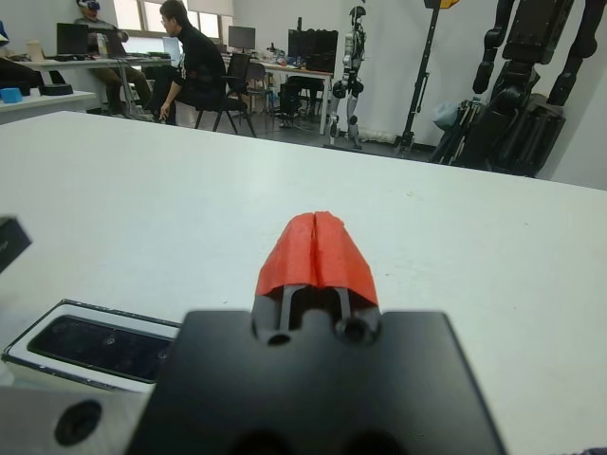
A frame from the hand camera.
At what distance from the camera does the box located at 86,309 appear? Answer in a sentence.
It's about 188 mm away.
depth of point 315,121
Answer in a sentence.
It's about 4478 mm away.
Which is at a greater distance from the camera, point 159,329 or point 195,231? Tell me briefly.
Looks like point 195,231.
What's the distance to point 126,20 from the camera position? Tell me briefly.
3838 mm, roughly.
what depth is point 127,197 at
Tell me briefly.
Looks like 369 mm.
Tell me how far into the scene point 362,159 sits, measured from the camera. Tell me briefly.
About 598 mm.
